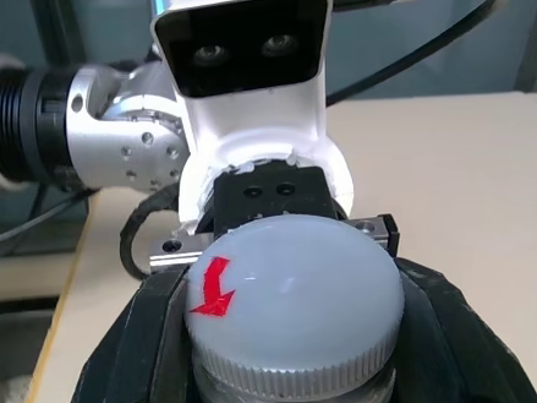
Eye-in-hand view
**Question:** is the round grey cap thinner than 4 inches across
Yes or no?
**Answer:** yes

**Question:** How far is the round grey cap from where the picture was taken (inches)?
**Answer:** 4.3 inches

